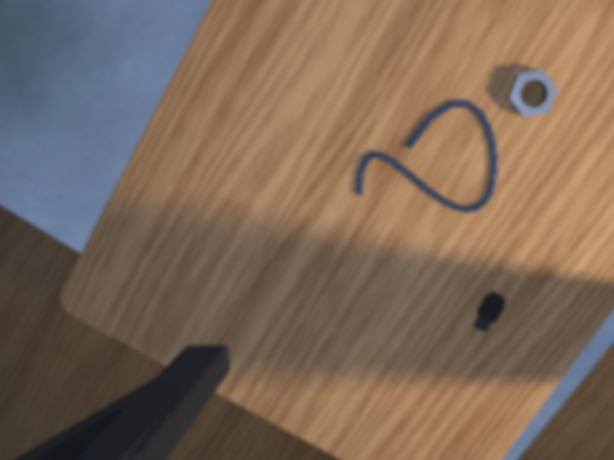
Question: State how much farther from the camera the spot at (239, 340) is than the nut at pixel (543, 83). Use centimeters.
Answer: By about 13.6 cm.

Question: State how much farther from the camera the spot at (321, 330) is than the spot at (532, 79). Use centimeters.
Answer: By about 11.4 cm.

Question: State how much farther from the camera the spot at (184, 307) is than the plug at pixel (488, 311). Use centimeters.
Answer: By about 7.6 cm.

Question: State how much farther from the camera the spot at (304, 416) is than the spot at (513, 332). Use centimeters.
Answer: By about 6.9 cm.

